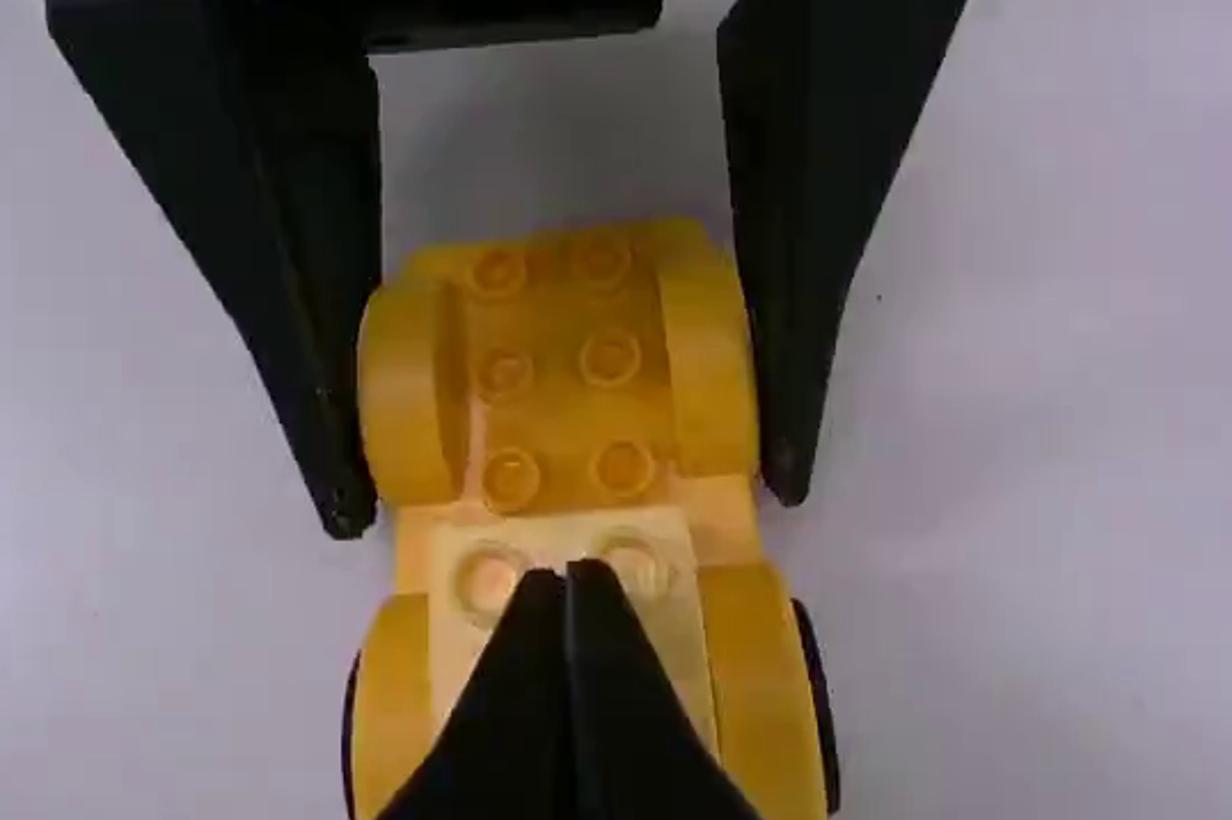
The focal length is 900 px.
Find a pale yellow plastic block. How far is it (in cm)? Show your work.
Pixel: (756, 660)
Edge pixels: (715, 703), (808, 691)
Apparent span = √((808 - 715)² + (703 - 691)²) = 94 px
True span ≈ 1.0 cm
Distance = focal length × true span / apparent span = 900 × 1.0 / 94 = 9.6 cm
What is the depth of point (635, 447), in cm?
11.8
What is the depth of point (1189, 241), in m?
0.147
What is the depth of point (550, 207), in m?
0.165
